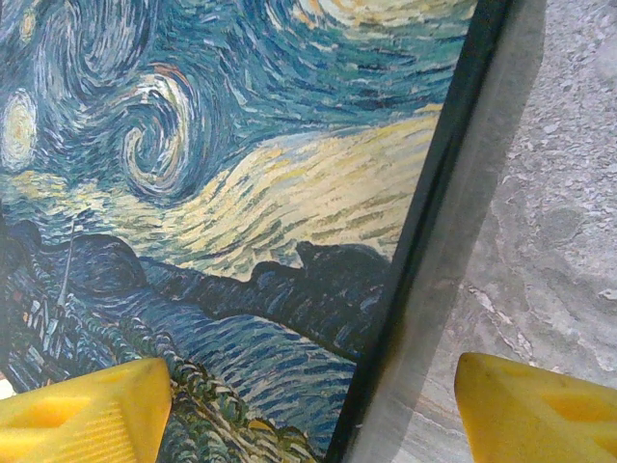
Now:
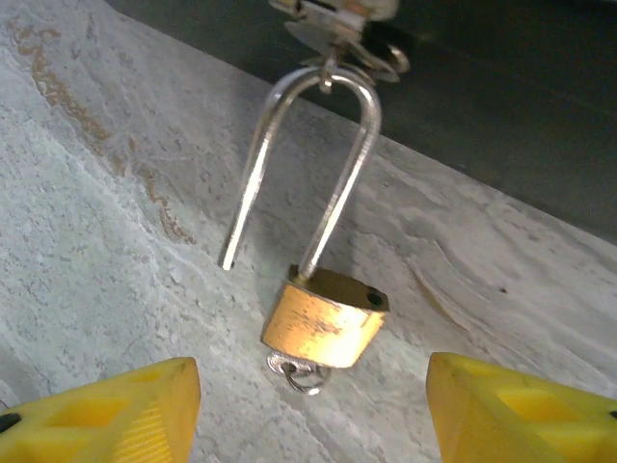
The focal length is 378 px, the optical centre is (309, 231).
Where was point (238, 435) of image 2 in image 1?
out of view
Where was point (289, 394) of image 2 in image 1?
out of view
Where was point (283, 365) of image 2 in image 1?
out of view
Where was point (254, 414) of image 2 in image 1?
out of view
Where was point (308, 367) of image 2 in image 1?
out of view
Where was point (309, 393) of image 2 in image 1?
out of view
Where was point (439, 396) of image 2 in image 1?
on the gripper
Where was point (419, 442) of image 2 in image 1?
out of view
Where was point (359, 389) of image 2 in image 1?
out of view
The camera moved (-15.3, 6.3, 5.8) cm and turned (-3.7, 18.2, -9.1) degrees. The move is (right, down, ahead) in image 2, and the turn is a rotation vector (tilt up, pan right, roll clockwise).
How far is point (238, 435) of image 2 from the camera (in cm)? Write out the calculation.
In image 1: out of view, so can't triangulate
Depth ≈ 12.8 cm
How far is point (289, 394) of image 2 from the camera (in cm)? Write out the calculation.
In image 1: out of view, so can't triangulate
Depth ≈ 12.5 cm
